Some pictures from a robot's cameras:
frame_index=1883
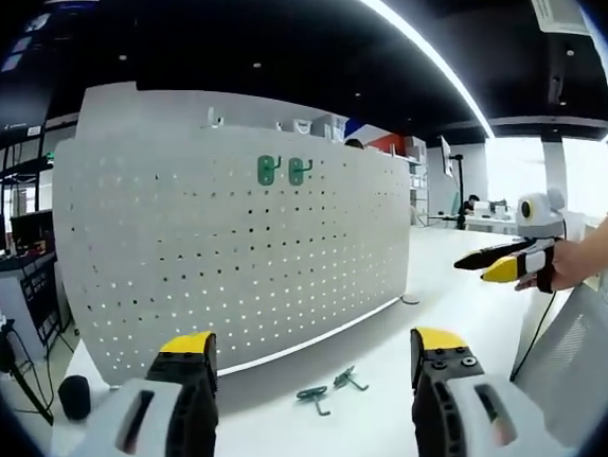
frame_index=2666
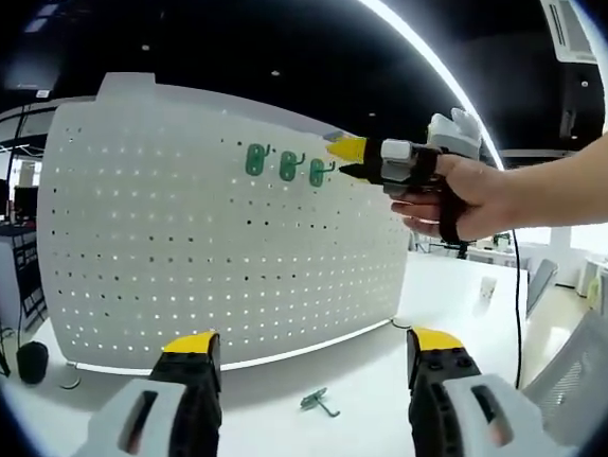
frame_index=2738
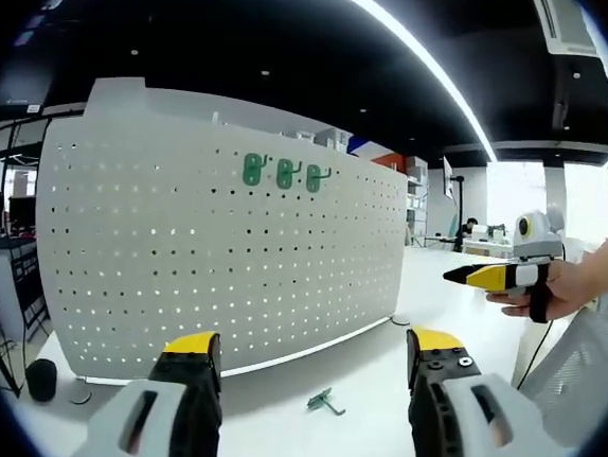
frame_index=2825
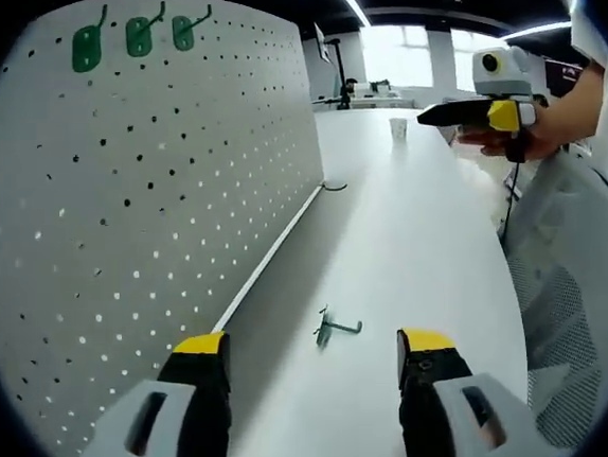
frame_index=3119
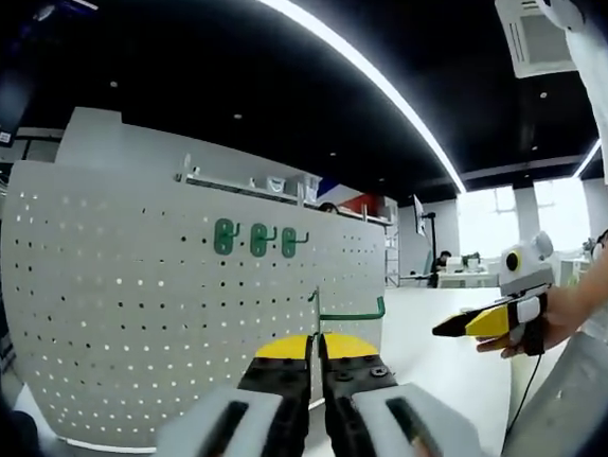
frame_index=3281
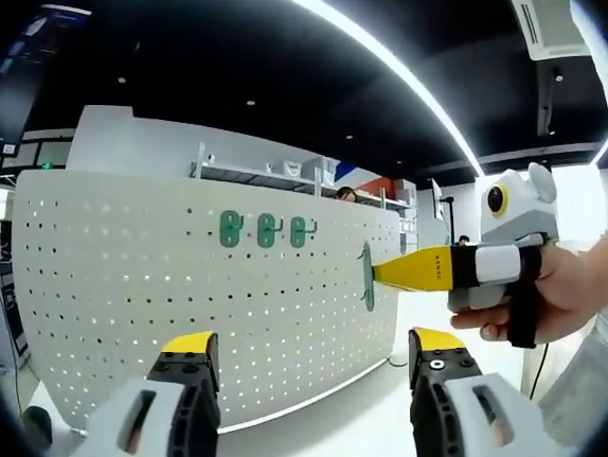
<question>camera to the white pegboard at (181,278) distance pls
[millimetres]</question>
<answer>Estimated at 225 millimeters.</answer>
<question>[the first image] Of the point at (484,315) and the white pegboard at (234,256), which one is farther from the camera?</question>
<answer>The point at (484,315) is further.</answer>
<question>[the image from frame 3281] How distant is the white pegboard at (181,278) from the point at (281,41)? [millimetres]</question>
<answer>I get 2231 millimeters.</answer>
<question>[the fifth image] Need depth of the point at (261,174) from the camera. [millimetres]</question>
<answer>About 3243 millimeters from the camera.</answer>
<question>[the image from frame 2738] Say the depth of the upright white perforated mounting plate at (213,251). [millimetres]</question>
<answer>Its depth is about 272 millimeters.</answer>
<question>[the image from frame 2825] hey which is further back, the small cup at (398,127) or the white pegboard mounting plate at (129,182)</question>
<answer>The small cup lies farther out.</answer>
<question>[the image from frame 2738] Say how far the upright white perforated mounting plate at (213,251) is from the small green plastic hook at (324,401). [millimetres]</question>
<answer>About 255 millimeters.</answer>
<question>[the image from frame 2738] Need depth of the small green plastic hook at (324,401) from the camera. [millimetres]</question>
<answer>Roughly 242 millimeters.</answer>
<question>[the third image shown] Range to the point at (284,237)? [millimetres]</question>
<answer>329 millimeters or so.</answer>
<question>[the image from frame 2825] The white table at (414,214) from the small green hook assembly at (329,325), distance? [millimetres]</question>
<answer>roughly 247 millimeters</answer>
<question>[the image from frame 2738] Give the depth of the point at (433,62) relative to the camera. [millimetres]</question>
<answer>1526 millimeters from the camera.</answer>
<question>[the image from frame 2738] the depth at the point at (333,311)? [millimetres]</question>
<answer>The camera is 403 millimeters from the point at (333,311).</answer>
